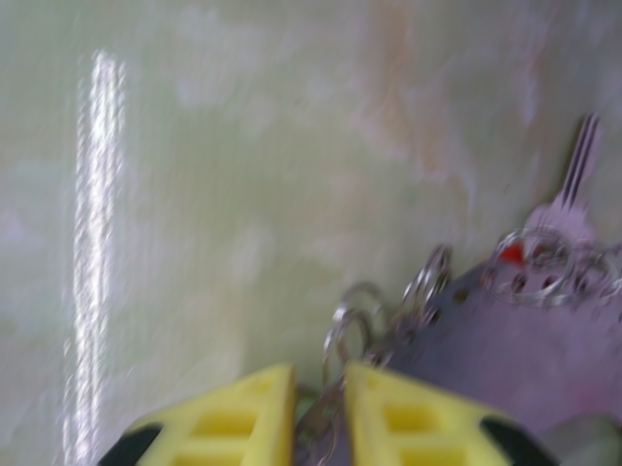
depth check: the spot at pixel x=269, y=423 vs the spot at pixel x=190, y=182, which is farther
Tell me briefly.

The spot at pixel x=190, y=182, I'd say.

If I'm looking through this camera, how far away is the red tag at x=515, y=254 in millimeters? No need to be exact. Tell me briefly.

The depth is 111 mm.

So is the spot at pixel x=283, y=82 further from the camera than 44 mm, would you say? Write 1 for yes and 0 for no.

1

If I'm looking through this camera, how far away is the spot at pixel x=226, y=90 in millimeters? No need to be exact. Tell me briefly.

Close to 104 mm.

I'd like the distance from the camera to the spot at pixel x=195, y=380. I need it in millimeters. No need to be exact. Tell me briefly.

I'd estimate 103 mm.

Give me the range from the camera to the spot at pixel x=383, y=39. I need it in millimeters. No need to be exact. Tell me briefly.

I'd estimate 110 mm.

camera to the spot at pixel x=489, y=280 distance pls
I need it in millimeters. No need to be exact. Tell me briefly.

I'd estimate 108 mm.

